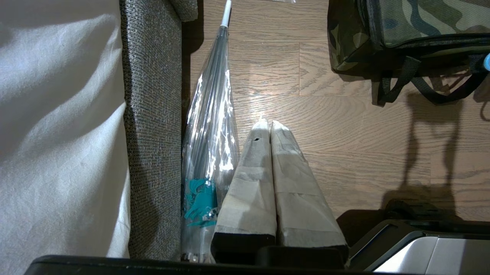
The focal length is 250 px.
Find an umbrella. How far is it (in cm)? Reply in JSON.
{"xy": [209, 146], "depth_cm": 52.9}
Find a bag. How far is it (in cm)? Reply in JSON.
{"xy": [412, 35], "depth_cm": 41.8}
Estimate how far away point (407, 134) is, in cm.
58.5
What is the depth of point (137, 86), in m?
0.294
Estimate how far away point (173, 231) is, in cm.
42.4
